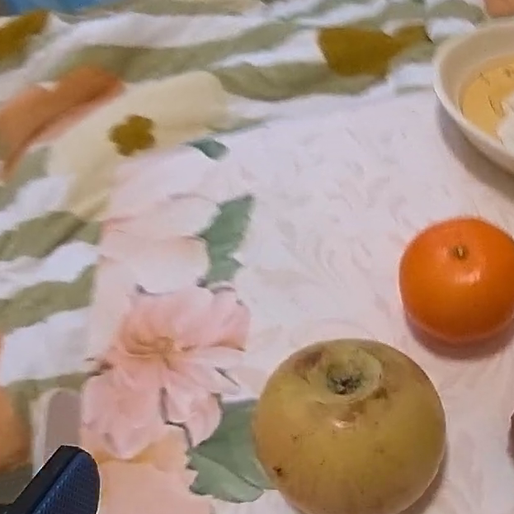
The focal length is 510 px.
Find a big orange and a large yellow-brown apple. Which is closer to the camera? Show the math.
Big orange: pixel (464, 269), depth ≈ 20.7 cm
Large yellow-brown apple: pixel (349, 414), depth ≈ 16.3 cm
Depths: 16.3 < 20.7
Answer: large yellow-brown apple
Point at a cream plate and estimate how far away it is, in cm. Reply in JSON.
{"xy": [468, 53], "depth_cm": 33.5}
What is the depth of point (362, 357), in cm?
17.9
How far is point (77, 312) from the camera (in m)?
0.526
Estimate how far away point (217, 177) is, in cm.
33.2
